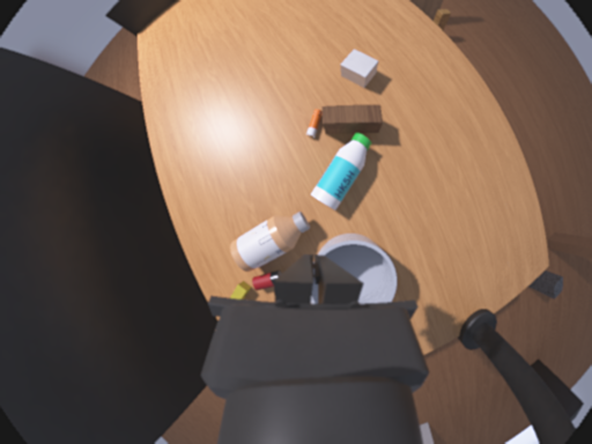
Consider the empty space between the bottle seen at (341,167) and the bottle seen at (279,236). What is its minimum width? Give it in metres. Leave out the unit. 0.031
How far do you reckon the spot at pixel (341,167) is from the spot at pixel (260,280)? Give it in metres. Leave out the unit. 0.227
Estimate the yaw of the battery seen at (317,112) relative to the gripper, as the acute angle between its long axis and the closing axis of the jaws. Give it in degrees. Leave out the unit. 75
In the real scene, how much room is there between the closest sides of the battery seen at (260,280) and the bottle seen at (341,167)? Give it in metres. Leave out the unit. 0.137
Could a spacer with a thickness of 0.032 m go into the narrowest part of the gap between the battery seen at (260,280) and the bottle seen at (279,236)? nope
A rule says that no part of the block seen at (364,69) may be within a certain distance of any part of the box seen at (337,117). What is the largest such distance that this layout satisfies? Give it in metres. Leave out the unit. 0.060
